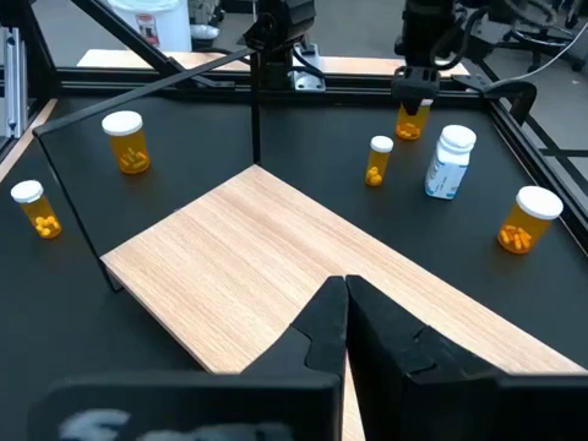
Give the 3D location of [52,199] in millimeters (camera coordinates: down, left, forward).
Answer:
(-26, 291, 482)

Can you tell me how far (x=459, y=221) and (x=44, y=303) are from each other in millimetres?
459

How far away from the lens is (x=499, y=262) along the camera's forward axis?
1.428ft

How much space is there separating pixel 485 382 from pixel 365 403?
51 millimetres

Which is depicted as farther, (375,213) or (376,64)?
(376,64)

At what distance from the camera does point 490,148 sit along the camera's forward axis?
59.0 cm

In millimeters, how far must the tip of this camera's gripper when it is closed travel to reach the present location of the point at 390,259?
278

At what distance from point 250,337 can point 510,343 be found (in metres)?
0.21

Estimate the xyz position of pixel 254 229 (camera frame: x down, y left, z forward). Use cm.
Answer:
(0.9, 3.9, 39.4)

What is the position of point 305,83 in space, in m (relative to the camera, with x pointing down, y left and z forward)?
(-0.228, -0.020, 0.662)

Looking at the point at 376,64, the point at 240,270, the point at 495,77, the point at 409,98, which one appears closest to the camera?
the point at 240,270

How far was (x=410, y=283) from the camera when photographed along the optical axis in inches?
13.97

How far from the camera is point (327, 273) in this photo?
0.36m

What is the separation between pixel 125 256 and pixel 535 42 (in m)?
3.55

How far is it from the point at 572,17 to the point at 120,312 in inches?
162.74

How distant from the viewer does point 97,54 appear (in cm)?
76.6

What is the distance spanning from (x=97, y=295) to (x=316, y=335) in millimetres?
379

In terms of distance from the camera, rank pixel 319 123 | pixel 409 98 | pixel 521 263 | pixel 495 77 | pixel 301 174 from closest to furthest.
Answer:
1. pixel 521 263
2. pixel 409 98
3. pixel 301 174
4. pixel 319 123
5. pixel 495 77

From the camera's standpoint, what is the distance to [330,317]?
0.254 ft

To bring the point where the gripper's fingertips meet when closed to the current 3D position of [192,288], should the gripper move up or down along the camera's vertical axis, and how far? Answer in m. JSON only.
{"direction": "down", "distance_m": 0.040}

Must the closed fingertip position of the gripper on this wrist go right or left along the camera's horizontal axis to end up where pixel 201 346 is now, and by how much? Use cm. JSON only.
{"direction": "left", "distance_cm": 8.5}

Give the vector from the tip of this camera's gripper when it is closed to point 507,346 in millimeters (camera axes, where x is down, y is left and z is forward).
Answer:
(83, -160, 205)

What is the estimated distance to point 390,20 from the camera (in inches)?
135.41

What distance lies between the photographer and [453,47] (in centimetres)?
47.3

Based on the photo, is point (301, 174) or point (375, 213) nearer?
point (375, 213)

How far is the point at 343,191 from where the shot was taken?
0.51 m
